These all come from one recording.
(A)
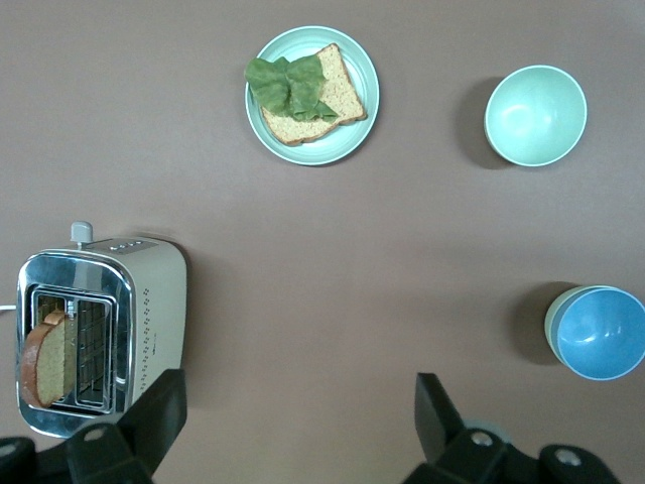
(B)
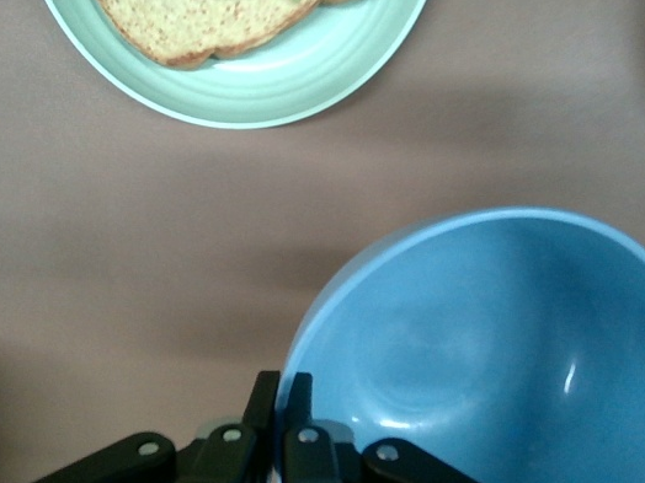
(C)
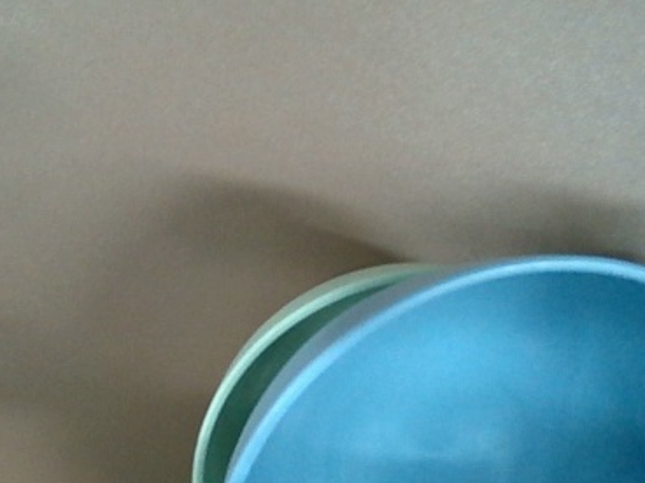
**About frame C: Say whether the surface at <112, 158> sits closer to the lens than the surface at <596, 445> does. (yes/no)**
no

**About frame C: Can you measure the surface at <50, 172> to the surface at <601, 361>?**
Somewhere around 17.1 cm.

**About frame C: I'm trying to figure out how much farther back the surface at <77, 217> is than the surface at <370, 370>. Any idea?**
Close to 4.6 cm.

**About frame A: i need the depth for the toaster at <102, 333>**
It's roughly 52.4 cm from the lens.

